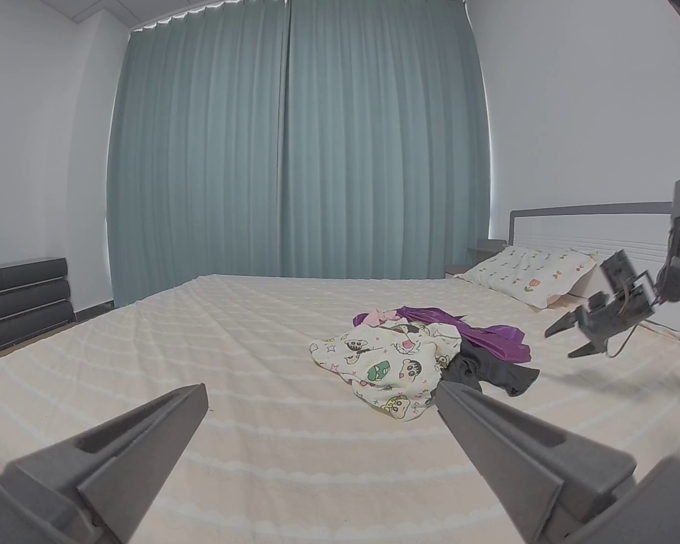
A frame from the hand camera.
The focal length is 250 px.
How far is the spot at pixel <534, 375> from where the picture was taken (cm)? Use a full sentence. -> In this image, the depth of the spot at pixel <534, 375> is roughly 44.7 cm.
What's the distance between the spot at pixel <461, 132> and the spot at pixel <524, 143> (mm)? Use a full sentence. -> A string stretched from the spot at pixel <461, 132> to the spot at pixel <524, 143> would measure 549 mm.
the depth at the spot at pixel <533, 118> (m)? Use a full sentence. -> The depth of the spot at pixel <533, 118> is 1.188 m.
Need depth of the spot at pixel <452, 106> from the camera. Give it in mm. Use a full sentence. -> In camera coordinates, the spot at pixel <452, 106> has a depth of 1690 mm.
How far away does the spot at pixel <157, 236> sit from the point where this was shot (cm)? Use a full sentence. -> The spot at pixel <157, 236> appears at a camera distance of 178.7 cm.
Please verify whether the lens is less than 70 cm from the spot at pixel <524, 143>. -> No.
